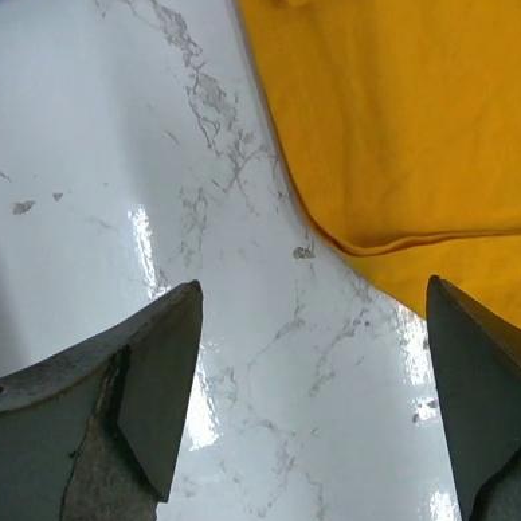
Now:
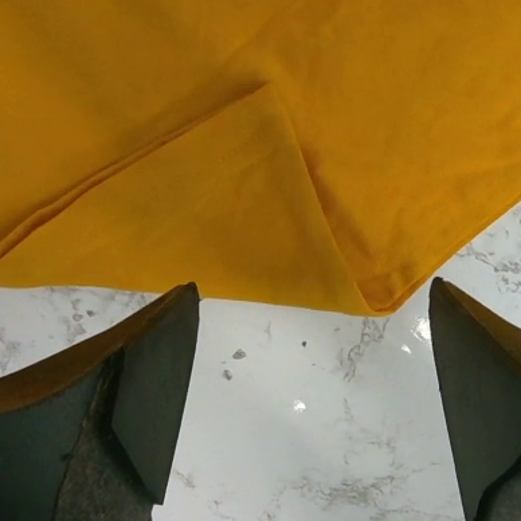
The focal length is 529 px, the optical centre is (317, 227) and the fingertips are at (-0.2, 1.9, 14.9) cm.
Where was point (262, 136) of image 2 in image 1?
out of view
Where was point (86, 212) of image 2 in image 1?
[439, 252]
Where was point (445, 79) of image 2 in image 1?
out of view
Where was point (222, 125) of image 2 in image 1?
out of view
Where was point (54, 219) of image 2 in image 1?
[423, 246]
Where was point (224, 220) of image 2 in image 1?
[506, 297]
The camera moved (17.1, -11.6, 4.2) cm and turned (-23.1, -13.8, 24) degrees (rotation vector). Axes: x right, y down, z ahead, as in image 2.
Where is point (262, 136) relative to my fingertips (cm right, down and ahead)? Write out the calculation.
In image 1: out of view, so can't triangulate
Depth: about 17.1 cm
Right of the camera = (x - centre x) * depth / focal length = (262 - 317) * 17.1 / 529 = -1.8 cm
Down from the camera = (y - centre y) * depth / focal length = (136 - 227) * 17.1 / 529 = -2.9 cm
From the fingertips = (right, down, depth) - fingertips = (-1.8, -2.9, 17.1) - (-0.2, 1.9, 14.9) = (-1.6, -4.8, 2.2) cm
Between the fingers? no
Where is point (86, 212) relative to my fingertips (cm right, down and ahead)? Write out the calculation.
In image 1: (439, 252)
Lens distortion: small
With the camera's turn undone = (439, 252) rotated by (23.1, 13.8, -24) degrees = (550, -67)
Parallax in x = 550 - 86 = 464 px
Pixels from centre = 550 - 317 = 233 px
Depth = (focal length * move right - pixels from centre * move ahead) / parallax = (529 * 17.1 - 233 * 4.2) / 464 = (9045.9 - 978.6) / 464 = 8067.3 / 464 = 17.4 cm
Right of the camera = (x - centre x) * depth / focal length = (86 - 317) * 17.4 / 529 = -7.6 cm
Down from the camera = (y - centre y) * depth / focal length = (212 - 227) * 17.4 / 529 = -0.5 cm
From the fingertips = (right, down, depth) - fingertips = (-7.6, -0.5, 17.4) - (-0.2, 1.9, 14.9) = (-7.4, -2.4, 2.5) cm
Between the fingers? no
